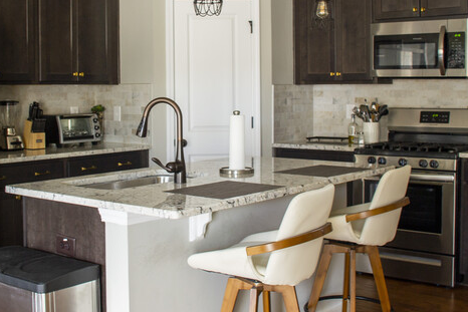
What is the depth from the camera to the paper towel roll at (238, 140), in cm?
338.3
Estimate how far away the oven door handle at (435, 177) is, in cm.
468.4
